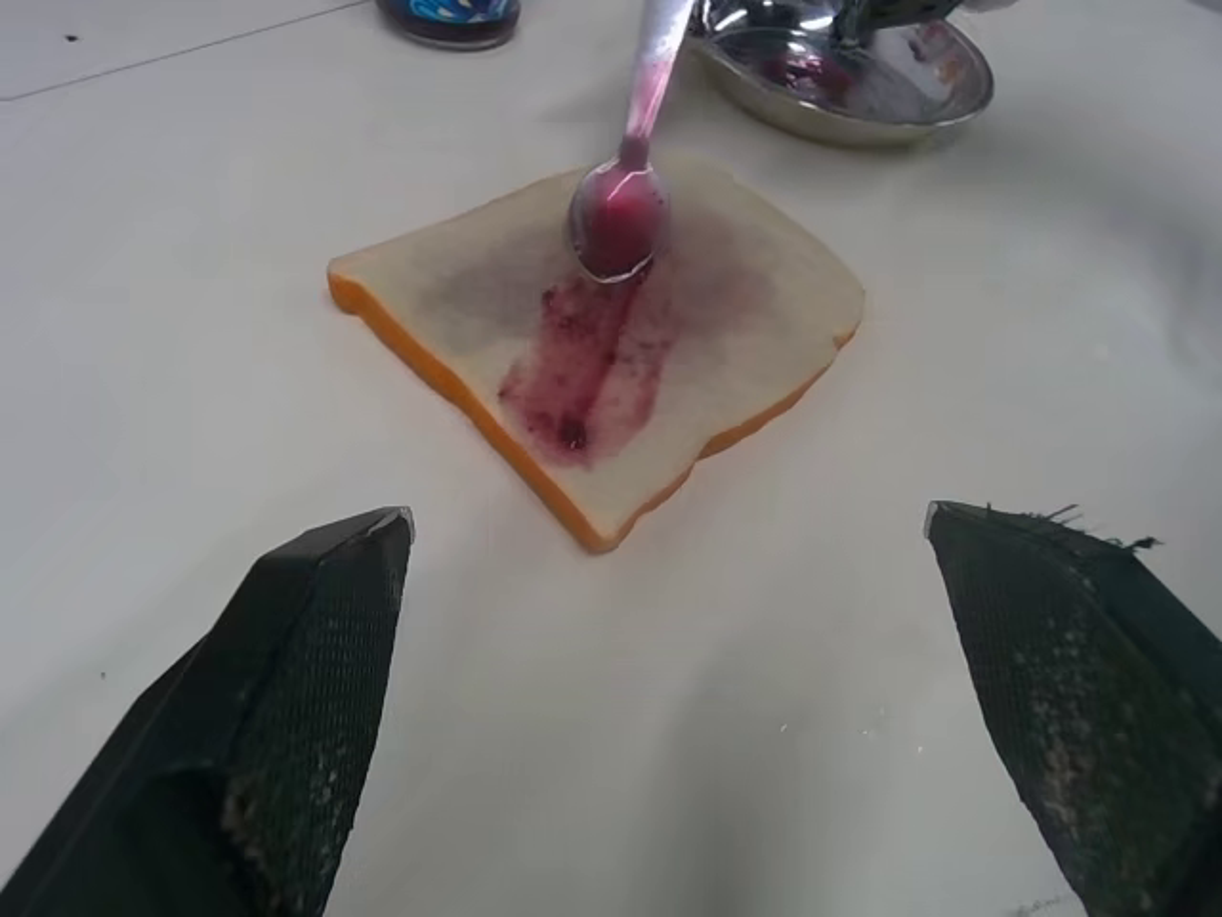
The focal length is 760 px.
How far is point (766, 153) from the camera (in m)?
0.293
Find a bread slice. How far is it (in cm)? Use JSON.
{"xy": [600, 386], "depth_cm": 18.8}
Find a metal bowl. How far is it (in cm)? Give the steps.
Location: (913, 81)
Opposite edges: (697, 53), (990, 98)
Size in pixels = sqrt((990 - 697)**2 + (98 - 53)**2) = 296 px
True size ~ 12.5 cm
Depth = focal length * true size / size in pixels = 760 * 12.5 / 296 = 32.1 cm
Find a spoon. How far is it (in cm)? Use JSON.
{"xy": [617, 224], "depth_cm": 20.1}
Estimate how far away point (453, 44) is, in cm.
29.4
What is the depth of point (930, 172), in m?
0.309
